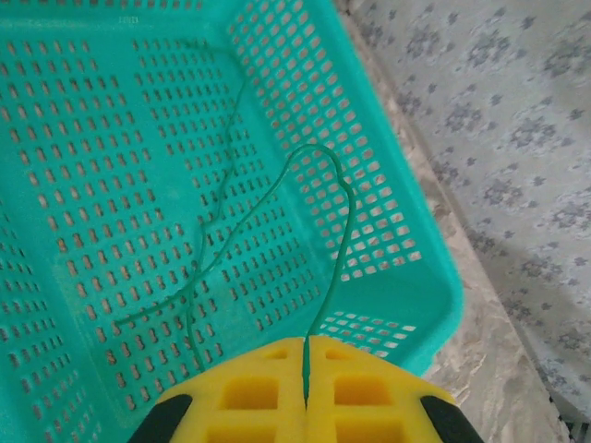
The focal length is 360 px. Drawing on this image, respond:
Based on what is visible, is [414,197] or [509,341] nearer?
[414,197]

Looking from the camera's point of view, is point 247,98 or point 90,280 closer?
point 90,280

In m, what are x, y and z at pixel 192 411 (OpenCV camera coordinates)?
(-0.018, 0.031, 0.059)

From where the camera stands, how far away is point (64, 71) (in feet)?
0.824

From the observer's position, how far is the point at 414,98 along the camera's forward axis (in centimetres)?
52.5

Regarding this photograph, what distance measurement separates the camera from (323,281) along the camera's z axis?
1.057ft

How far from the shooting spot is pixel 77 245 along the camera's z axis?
229 millimetres

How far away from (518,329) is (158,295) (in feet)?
1.765

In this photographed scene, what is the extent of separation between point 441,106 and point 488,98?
0.206 feet

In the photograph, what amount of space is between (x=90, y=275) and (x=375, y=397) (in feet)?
0.704

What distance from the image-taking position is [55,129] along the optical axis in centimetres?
23.9

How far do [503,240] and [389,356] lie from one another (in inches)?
14.90

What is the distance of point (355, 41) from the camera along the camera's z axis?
455mm

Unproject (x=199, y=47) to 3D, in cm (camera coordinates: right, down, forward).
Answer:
(-8.8, -15.3, 31.5)

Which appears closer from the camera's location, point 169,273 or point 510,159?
point 169,273

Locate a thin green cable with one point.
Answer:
[352, 204]

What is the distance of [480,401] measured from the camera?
1.307ft

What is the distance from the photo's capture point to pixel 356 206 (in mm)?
291
